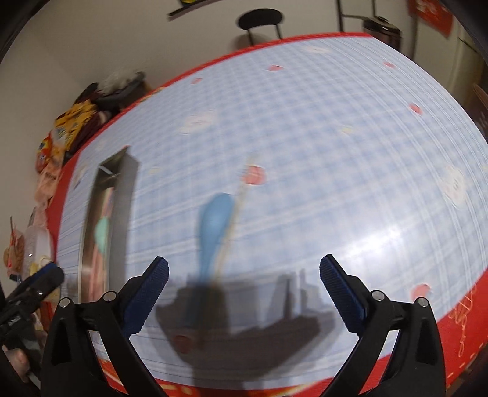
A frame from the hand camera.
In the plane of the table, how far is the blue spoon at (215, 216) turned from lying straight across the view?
77 degrees.

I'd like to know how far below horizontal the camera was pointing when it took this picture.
60 degrees.

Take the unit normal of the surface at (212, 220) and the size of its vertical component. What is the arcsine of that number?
85 degrees.

